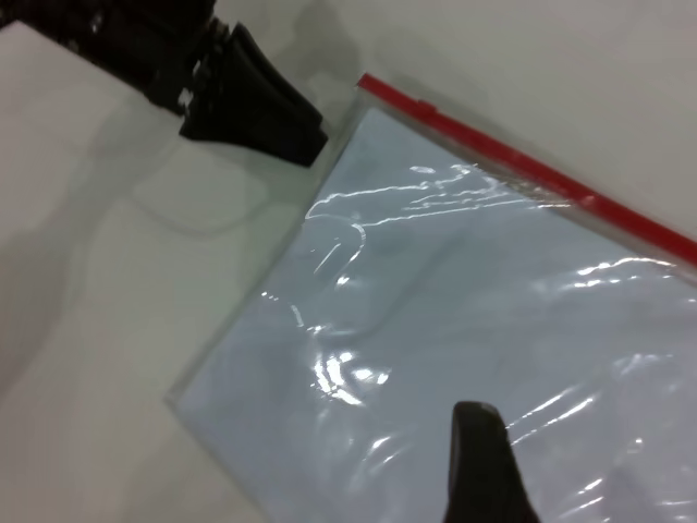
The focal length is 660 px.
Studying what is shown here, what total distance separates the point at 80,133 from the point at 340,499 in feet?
1.245

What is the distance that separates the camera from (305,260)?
403mm

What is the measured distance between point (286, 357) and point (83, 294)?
185 mm

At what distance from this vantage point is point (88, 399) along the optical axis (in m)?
0.444

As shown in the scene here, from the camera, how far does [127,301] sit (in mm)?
460

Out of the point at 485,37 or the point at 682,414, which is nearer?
the point at 682,414

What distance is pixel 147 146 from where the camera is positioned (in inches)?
20.02

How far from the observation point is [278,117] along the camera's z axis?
367 millimetres

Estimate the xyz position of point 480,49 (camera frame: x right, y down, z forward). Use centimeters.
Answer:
(8.4, -13.2, 40.5)

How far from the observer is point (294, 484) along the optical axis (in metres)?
0.356

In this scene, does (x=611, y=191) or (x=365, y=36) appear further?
(x=365, y=36)

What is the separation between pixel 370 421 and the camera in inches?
13.75

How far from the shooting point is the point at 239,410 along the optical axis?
38.8 cm

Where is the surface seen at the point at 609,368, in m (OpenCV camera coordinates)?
(0.123, 0.047, 0.309)

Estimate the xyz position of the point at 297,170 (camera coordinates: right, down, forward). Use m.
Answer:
(-0.029, -0.063, 0.433)

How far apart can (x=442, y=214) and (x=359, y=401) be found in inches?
4.48

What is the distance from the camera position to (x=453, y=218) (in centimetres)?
36.9

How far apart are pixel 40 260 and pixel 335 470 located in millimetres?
305

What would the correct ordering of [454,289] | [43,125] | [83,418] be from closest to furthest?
[454,289] < [83,418] < [43,125]

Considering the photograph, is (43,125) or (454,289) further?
(43,125)

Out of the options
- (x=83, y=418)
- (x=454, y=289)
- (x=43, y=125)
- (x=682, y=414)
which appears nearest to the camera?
(x=682, y=414)

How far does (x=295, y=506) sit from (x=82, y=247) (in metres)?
0.267

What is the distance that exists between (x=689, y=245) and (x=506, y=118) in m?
0.121
